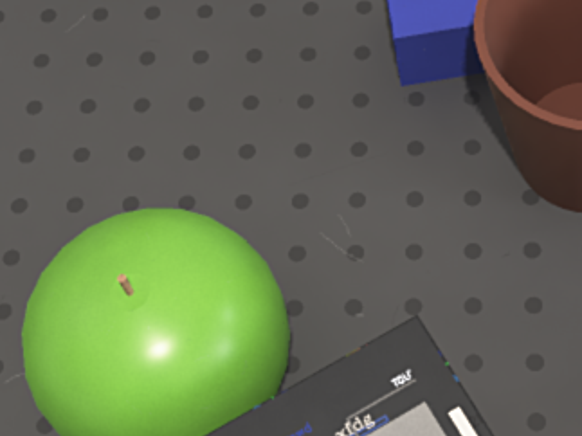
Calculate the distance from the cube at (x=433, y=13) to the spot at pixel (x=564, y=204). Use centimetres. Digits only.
8.0
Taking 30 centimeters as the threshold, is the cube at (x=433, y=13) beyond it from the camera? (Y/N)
Y
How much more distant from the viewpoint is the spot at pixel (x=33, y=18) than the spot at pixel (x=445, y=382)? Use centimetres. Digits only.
16.5
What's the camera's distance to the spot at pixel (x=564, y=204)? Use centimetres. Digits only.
52.4
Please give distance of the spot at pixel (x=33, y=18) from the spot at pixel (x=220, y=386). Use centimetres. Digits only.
20.3
